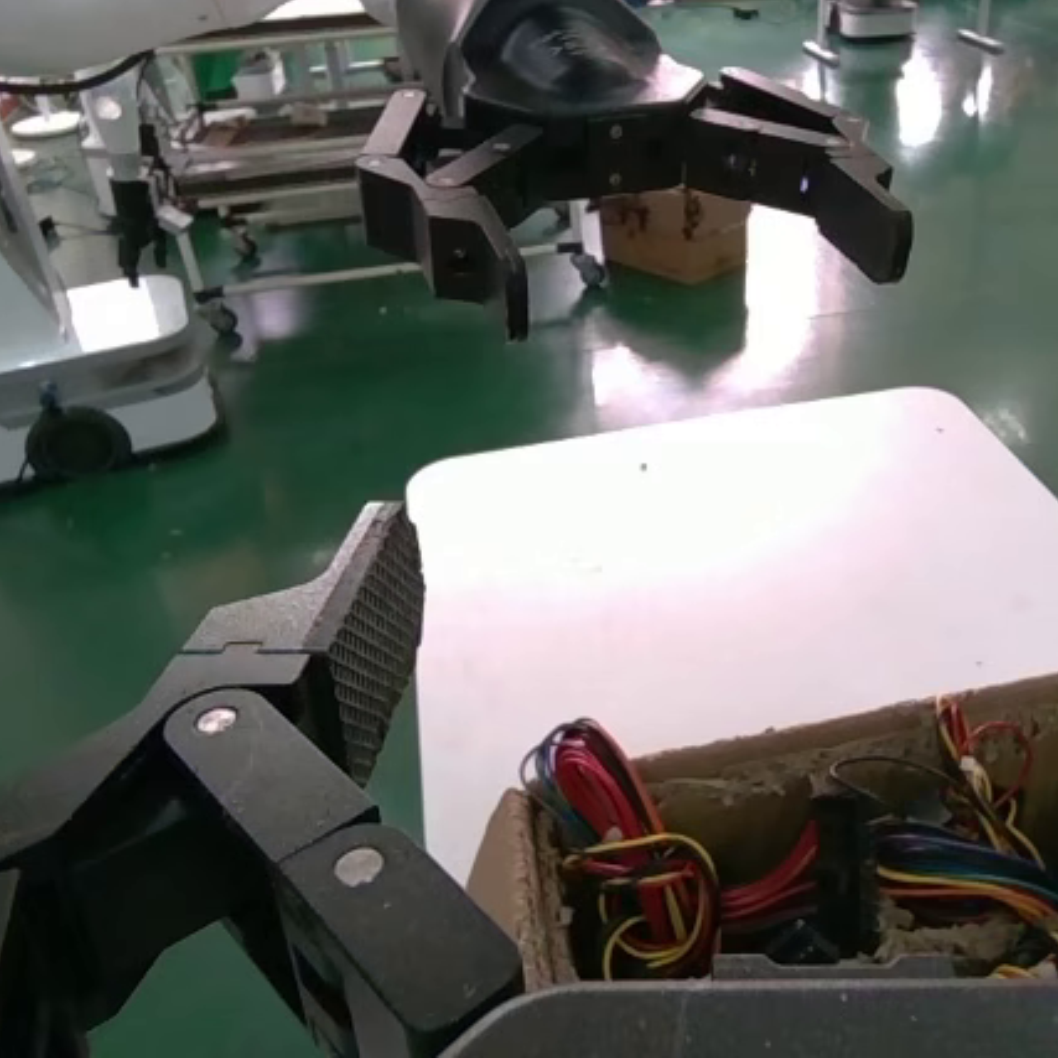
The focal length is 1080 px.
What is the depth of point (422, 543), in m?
0.963
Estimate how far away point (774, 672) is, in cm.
82.1
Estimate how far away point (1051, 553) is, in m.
0.931
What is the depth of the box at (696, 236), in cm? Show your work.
Physical size ~ 43.2 cm
Endpoints: (603, 236), (747, 236)
Apparent size = 747 - 603 = 144 px
Distance from the camera = focal length * physical size / apparent size = 1080 * 43.2 / 144 = 324.0 cm
